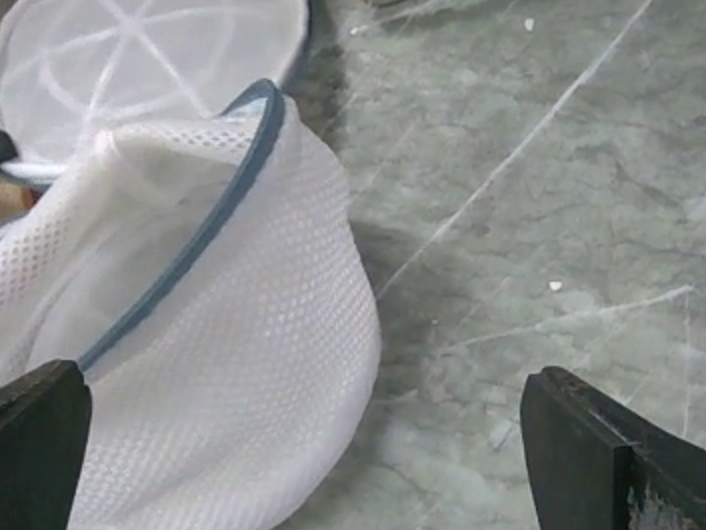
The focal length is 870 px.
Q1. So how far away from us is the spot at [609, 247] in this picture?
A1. 0.315 metres.

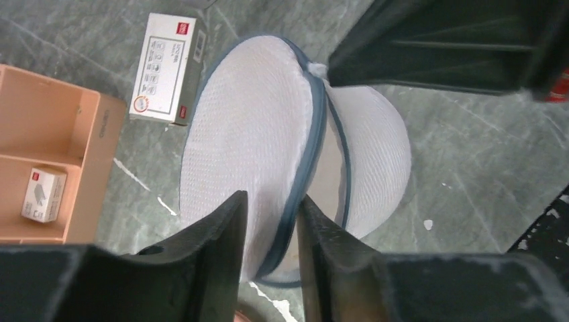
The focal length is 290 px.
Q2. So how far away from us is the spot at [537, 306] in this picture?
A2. 0.031 metres.

